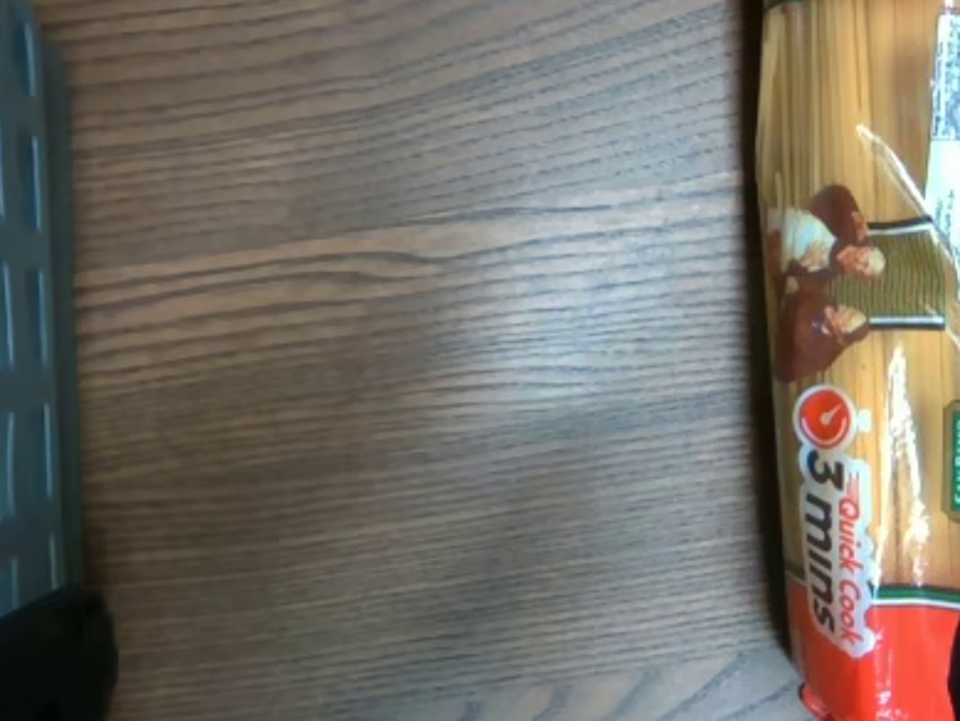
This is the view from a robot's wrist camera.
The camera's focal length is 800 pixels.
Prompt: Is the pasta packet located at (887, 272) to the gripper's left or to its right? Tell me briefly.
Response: Relative to the end effector, the pasta packet located at (887, 272) falls on the right.

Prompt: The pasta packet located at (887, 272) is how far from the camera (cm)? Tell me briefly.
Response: In camera coordinates, the pasta packet located at (887, 272) has a depth of 22.3 cm.

